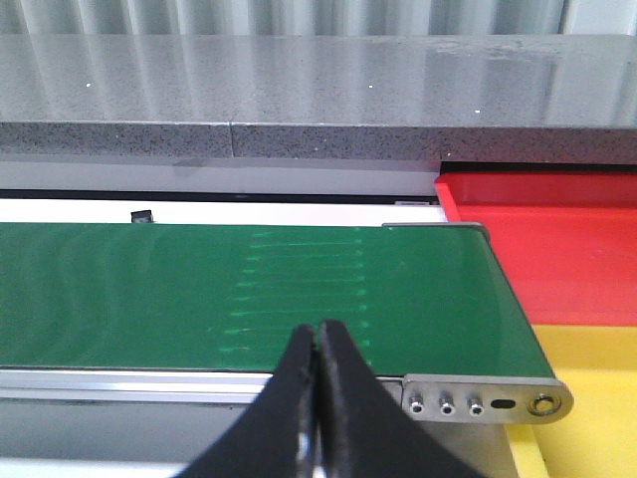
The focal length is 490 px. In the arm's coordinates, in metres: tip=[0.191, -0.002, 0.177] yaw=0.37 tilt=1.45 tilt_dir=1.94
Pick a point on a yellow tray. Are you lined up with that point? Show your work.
Yellow tray: at (591, 443)
Going straight down, the gripper lands: below the picture
Gap right in the picture ≈ 0.146 m
Gap up in the picture ≈ 0.105 m
Picture right, in the arm's axes = (cos(yaw), sin(yaw)) = (cos(0.37), sin(0.37)) = (0.932, 0.362)
Picture up, in the arm's axes = (-sin(yaw), cos(yaw)) = (-0.362, 0.932)
Move = gap right × picture right + gap up × picture up = 0.146 × (0.932, 0.362) + 0.105 × (-0.362, 0.932) = (0.098, 0.151) m
Target = tip + move = (0.191, -0.002) + (0.098, 0.151) = (0.289, 0.149) m
Length of the move = √(0.098² + 0.151²) = 0.180 m
Lined up (within 0.02 m)? 0.180 ≥ 0.02, so no
